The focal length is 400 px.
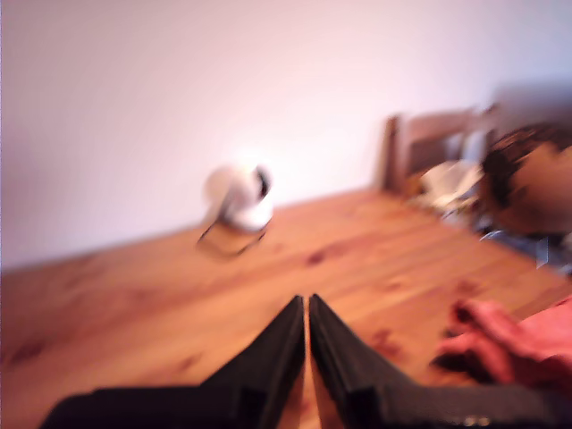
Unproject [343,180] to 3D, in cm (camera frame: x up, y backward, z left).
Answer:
(10.0, -94.3, -11.1)

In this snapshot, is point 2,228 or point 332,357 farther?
point 2,228

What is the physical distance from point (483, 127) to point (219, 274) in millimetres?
830

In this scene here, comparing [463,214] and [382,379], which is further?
[463,214]

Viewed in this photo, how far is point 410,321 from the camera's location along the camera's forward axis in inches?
21.14

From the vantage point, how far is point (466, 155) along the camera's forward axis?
3.596 feet

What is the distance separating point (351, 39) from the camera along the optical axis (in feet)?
2.613

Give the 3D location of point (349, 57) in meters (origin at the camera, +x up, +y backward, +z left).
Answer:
(0.331, -0.811, -0.106)

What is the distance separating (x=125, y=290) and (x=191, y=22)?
426 mm

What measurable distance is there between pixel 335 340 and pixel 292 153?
76.3cm

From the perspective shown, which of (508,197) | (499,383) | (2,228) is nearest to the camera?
(499,383)

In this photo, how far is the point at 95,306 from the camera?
1.843 feet

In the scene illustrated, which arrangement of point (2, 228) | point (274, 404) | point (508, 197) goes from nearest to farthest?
1. point (274, 404)
2. point (2, 228)
3. point (508, 197)

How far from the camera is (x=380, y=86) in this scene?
881 millimetres

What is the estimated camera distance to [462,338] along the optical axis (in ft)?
1.514

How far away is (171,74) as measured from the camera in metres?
0.657

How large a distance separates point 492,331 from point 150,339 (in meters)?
0.398

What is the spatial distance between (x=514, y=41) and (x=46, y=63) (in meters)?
1.049

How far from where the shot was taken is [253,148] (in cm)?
79.1

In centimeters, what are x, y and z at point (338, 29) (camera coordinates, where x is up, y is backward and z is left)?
(36.9, -77.2, -8.0)

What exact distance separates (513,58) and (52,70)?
105.8 centimetres

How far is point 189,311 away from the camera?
0.551m
